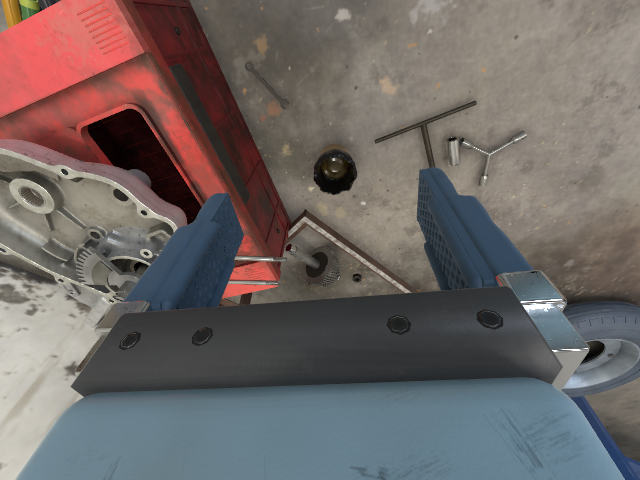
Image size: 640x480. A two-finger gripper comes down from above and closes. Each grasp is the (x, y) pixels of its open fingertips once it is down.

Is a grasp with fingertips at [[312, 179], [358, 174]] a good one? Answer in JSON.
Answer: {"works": true}

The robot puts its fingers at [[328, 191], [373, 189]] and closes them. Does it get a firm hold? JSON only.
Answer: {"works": false, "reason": "slips"}

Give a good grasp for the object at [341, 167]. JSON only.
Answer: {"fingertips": [[311, 161], [357, 159]]}

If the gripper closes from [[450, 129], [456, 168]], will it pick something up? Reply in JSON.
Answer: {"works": true}

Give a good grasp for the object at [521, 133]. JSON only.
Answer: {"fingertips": [[452, 169], [475, 133]]}

